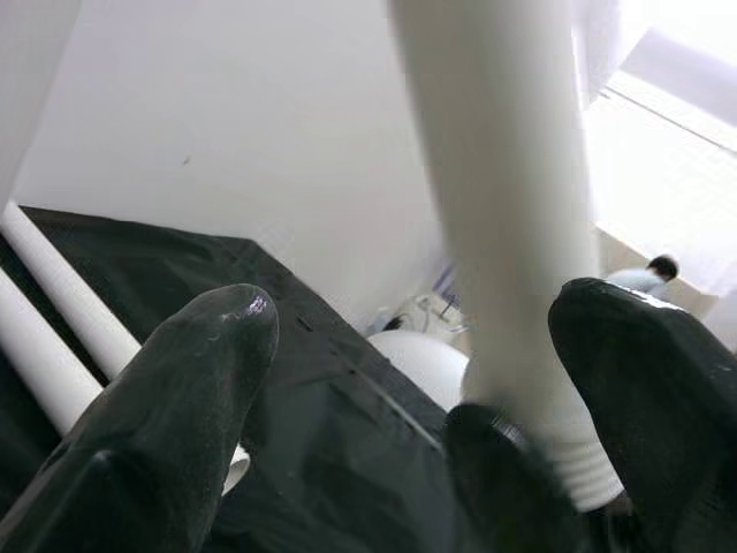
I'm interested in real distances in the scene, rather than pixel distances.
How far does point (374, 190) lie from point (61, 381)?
2.055 feet

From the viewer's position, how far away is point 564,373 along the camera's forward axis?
0.346 feet

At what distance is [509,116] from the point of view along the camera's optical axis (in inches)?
3.72

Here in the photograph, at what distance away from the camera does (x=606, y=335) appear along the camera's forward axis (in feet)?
0.267

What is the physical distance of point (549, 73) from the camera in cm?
9.1

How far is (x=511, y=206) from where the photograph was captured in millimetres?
101

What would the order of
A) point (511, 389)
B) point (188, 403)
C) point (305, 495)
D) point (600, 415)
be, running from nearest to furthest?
point (188, 403)
point (600, 415)
point (511, 389)
point (305, 495)

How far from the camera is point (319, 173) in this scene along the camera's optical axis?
782 mm

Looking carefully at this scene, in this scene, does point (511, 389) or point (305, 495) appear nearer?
point (511, 389)

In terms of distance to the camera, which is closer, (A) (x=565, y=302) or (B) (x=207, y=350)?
(B) (x=207, y=350)

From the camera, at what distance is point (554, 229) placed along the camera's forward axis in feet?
0.331

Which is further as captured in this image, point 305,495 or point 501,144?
point 305,495

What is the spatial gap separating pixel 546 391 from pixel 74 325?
0.384 meters

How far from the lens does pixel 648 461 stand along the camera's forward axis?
7.0 centimetres

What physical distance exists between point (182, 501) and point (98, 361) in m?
0.357

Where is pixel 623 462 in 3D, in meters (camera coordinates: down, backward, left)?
(0.031, -0.076, -0.041)

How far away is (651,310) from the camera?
76 millimetres

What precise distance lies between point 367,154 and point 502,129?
0.738m

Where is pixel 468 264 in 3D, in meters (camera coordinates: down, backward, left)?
(-0.002, -0.110, -0.022)

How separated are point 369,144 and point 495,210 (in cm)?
73.2

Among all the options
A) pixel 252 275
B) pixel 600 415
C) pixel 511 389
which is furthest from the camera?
pixel 252 275

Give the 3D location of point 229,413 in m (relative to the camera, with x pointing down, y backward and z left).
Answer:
(0.022, -0.072, 0.022)
